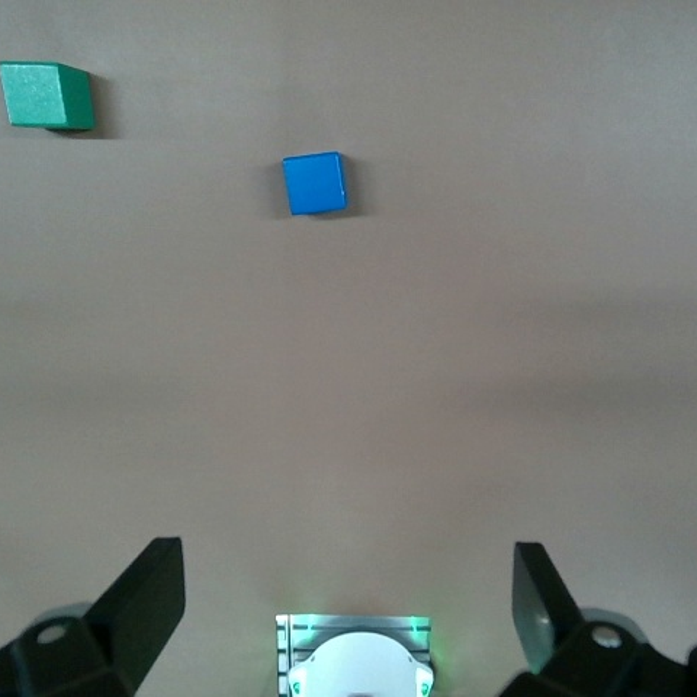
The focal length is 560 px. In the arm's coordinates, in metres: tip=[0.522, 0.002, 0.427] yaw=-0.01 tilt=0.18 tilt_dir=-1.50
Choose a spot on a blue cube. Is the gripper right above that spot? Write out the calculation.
Blue cube: at (315, 182)
Where the gripper would land: (369, 287)
Error right in the image ≈ -0.044 m
Error up in the image ≈ 0.105 m
Image right, in the arm's axes = (cos(yaw), sin(yaw)) = (cos(-0.01), sin(-0.01)) = (1.000, -0.010)
Image up, in the arm's axes = (-sin(yaw), cos(yaw)) = (0.010, 1.000)
Move = error right * image right + error up * image up = -0.044 * (1.000, -0.010) + 0.105 * (0.010, 1.000) = (-0.043, 0.105) m
Target = tip + move = (0.522, 0.002) + (-0.043, 0.105) = (0.479, 0.107) m
Length of the move = sqrt((-0.043)^2 + 0.105^2) = 0.113 m
Lined up (within 0.02 m)? 0.113 >= 0.02, so no
